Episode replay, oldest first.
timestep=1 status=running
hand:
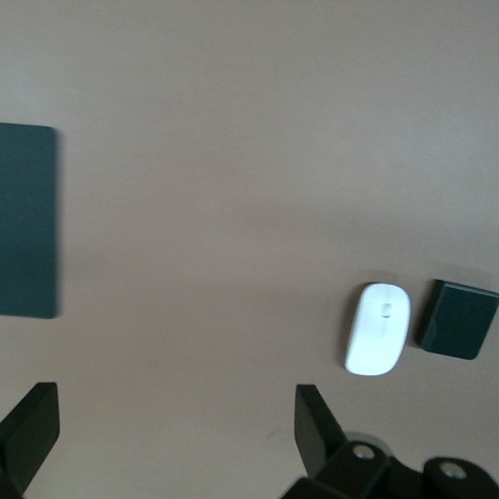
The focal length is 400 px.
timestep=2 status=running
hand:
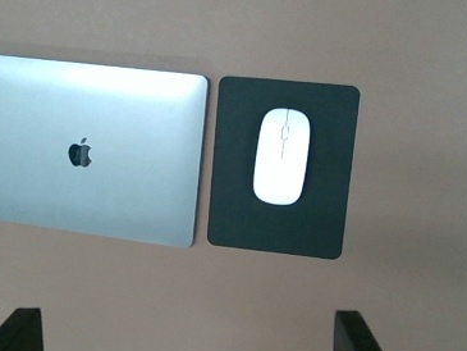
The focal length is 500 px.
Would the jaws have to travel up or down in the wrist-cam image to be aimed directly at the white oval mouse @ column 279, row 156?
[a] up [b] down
a

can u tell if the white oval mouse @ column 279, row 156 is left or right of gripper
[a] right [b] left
a

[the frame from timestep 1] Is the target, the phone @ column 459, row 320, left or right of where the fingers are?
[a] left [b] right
b

